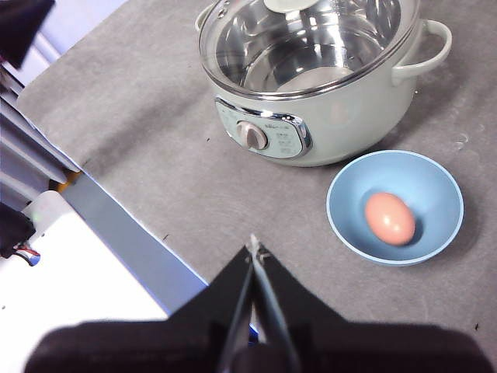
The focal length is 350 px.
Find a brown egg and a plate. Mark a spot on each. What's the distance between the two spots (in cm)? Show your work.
Brown egg: pixel (389, 218), depth ~ 34.4 cm
Plate: pixel (349, 187), depth ~ 37.3 cm
Offset in the image plane ~ 4.3 cm
Depth offset = 37.3 - 34.4 = 2.9 cm
Distance = sqrt(offset in the image plane**2 + depth offset**2) = sqrt(4.3**2 + 2.9**2) = 5.2 cm
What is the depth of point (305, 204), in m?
0.420
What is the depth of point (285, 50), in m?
0.471
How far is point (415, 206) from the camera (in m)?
0.368
